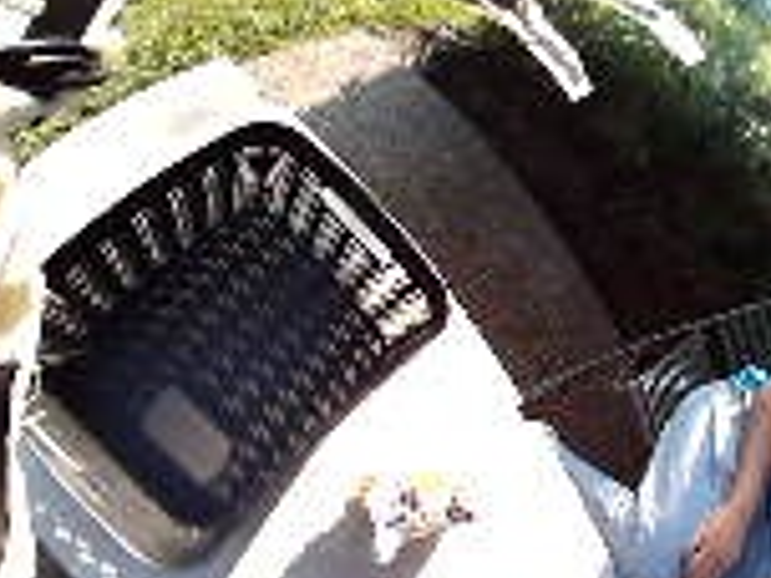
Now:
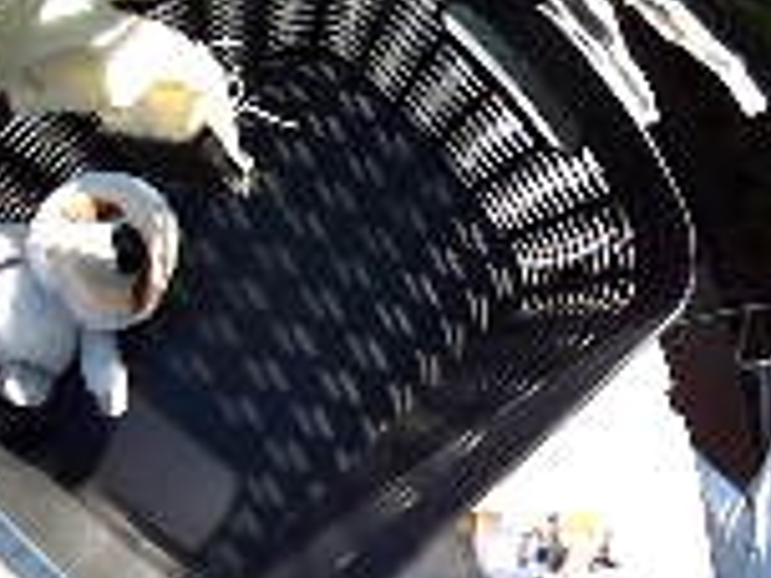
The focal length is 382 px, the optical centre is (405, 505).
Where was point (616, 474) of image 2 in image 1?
[481, 464]
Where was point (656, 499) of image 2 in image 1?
[525, 484]
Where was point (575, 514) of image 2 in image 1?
[425, 472]
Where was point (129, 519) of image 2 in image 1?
[144, 490]
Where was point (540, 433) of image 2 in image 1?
[359, 401]
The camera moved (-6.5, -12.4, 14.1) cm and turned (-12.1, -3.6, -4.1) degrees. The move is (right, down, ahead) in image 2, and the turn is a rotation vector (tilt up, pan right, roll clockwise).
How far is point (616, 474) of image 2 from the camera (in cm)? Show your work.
Match in image 1: (481, 464)
Lens distortion: too large to triangulate
Depth by eye ≈ 35.0 cm
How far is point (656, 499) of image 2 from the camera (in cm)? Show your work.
Match in image 1: (525, 484)
Lens distortion: too large to triangulate
Depth by eye ≈ 38.2 cm
